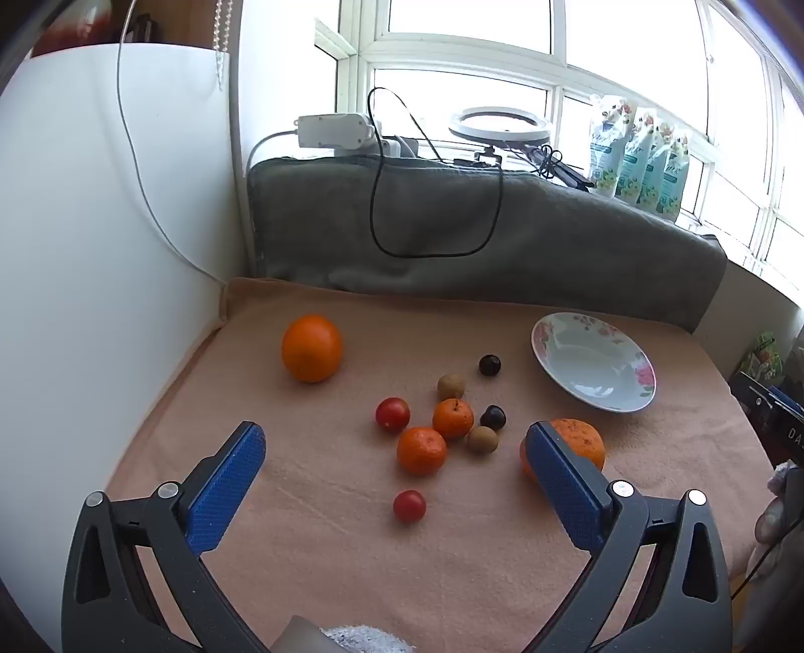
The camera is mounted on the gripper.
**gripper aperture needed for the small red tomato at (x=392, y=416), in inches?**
About 1.2 inches.

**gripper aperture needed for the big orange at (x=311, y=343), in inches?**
About 2.5 inches.

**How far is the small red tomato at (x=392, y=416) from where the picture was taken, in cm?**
Estimated at 26.3 centimeters.

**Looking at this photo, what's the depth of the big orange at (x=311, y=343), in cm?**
It's about 29.3 centimeters away.

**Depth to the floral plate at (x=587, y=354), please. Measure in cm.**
Its depth is about 35.5 centimeters.

